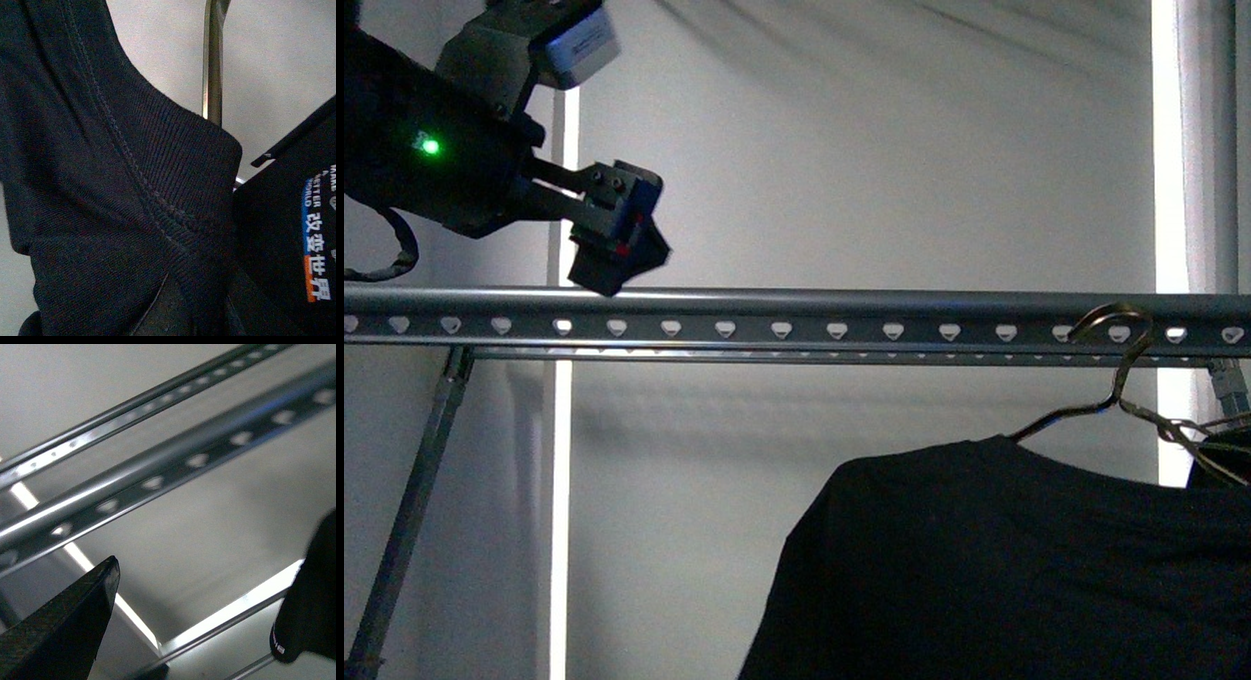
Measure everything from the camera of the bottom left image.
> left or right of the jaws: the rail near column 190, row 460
left
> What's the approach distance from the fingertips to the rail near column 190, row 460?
approx. 21.9 centimetres
